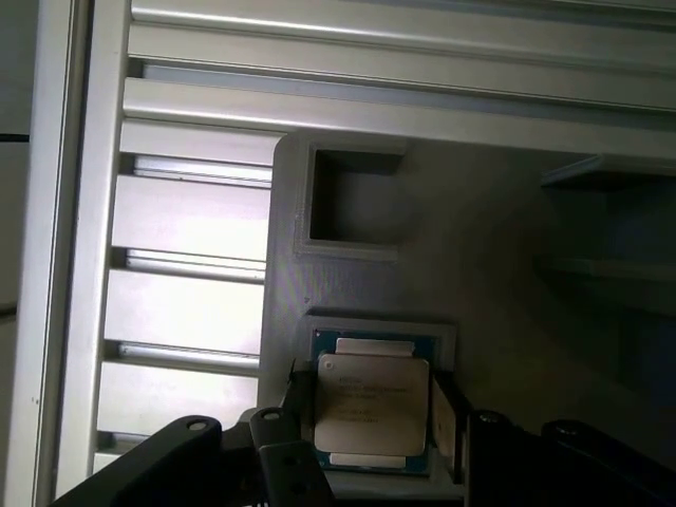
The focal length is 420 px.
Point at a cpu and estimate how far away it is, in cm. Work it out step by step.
Position in the image: (373, 407)
Opposite edges: (369, 470), (379, 330)
Size in the image = √((379 - 369)² + (470 - 330)²) = 140 px
Physical size ≈ 5.4 cm
Depth = focal length · physical size / size in the image = 420 · 5.4 / 140 = 16.2 cm
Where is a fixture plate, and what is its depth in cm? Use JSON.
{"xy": [476, 244], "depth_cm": 16.6}
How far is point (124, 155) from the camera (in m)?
0.17
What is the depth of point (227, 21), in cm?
17.0
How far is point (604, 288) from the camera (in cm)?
16.7
